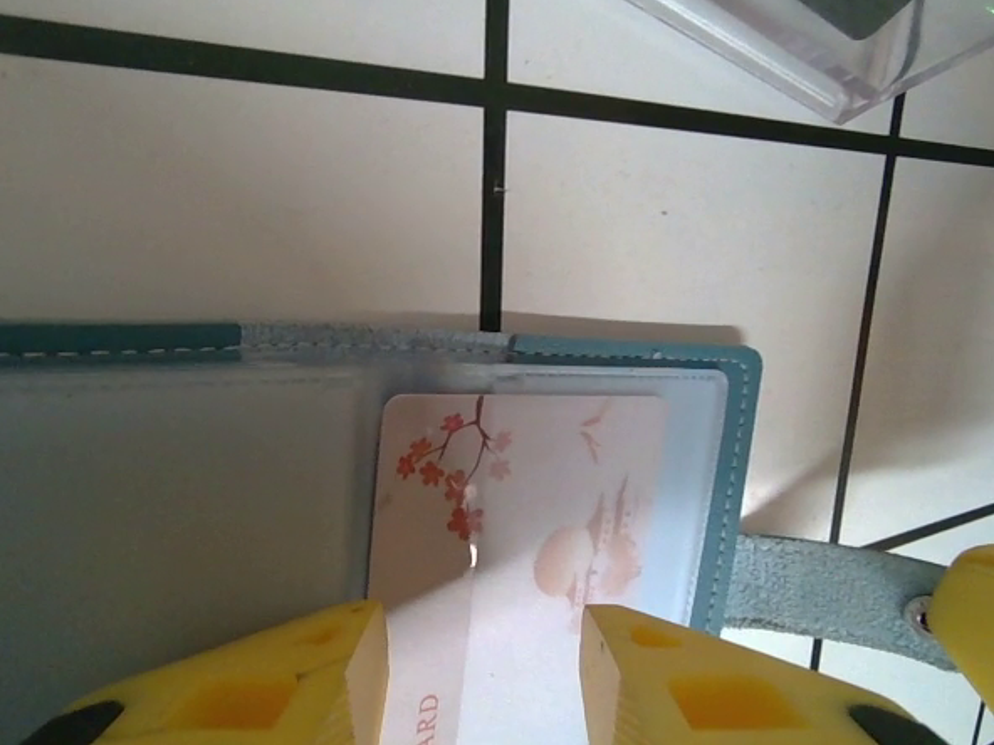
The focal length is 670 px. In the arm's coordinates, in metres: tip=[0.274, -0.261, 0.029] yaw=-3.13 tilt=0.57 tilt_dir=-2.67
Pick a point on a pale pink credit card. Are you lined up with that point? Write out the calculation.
Pale pink credit card: pixel (516, 499)
Spot straight below the gripper: (437, 589)
Gap right in the picture ≈ 0.014 m
Gap up in the picture ≈ 0.013 m
Picture right, in the arm's axes = (cos(yaw), sin(yaw)) = (cos(-3.13), sin(-3.13)) = (-1.000, -0.012)
Picture up, in the arm's axes = (-sin(yaw), cos(yaw)) = (0.012, -1.000)
Move = gap right × picture right + gap up × picture up = 0.014 × (-1.000, -0.012) + 0.013 × (0.012, -1.000) = (-0.014, -0.013) m
Goal = tip + move = (0.274, -0.261) + (-0.014, -0.013) = (0.260, -0.274) m
Distance to move = √((-0.014)² + (-0.013)²) = 0.019 m
Lined up (within 0.02 m)? 0.019 < 0.02, so yes
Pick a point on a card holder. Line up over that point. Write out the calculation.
Card holder: pixel (158, 485)
Spot straight below the gripper: (437, 589)
Gap right in the picture ≈ -0.038 m
Gap up in the picture ≈ 0.022 m
Picture right, in the arm's axes = (cos(yaw), sin(yaw)) = (cos(-3.13), sin(-3.13)) = (-1.000, -0.012)
Picture up, in the arm's axes = (-sin(yaw), cos(yaw)) = (0.012, -1.000)
Move = gap right × picture right + gap up × picture up = -0.038 × (-1.000, -0.012) + 0.022 × (0.012, -1.000) = (0.038, -0.022) m
Goal = tip + move = (0.274, -0.261) + (0.038, -0.022) = (0.312, -0.283) m
Distance to move = √(0.038² + (-0.022)²) = 0.044 m
Already lined up (within 0.02 m)? 0.044 ≥ 0.02, so no
